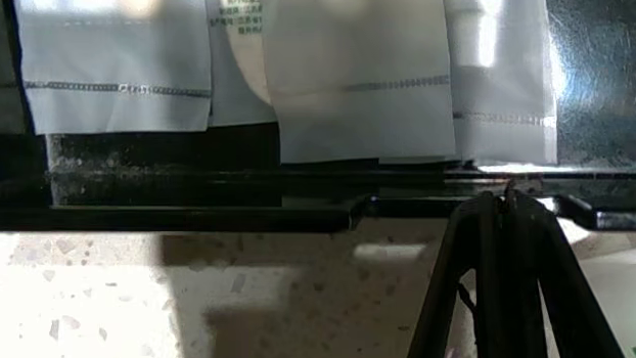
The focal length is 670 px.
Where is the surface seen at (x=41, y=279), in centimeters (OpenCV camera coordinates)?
(-7.1, 2.7, 18.7)

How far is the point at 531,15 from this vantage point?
0.481 feet

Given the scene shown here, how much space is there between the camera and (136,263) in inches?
7.19

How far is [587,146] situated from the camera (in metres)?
0.15

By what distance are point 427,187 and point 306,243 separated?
4.3cm

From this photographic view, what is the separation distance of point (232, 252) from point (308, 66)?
0.185 ft

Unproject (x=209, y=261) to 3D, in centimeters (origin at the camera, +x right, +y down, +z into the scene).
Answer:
(-2.8, 2.2, 18.0)

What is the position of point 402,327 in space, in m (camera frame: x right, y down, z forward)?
(0.022, 0.040, 0.174)

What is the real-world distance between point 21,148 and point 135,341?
2.18 inches

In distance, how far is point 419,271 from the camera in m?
0.17

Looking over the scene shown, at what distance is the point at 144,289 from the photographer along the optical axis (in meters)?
0.18

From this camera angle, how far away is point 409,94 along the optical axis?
0.14 m

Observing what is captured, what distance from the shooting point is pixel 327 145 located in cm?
15.2

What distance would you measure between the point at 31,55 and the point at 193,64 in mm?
35

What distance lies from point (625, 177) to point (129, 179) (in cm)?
11.8

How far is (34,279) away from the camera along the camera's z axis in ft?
0.61

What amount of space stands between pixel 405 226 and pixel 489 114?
40 mm

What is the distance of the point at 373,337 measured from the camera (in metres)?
0.17
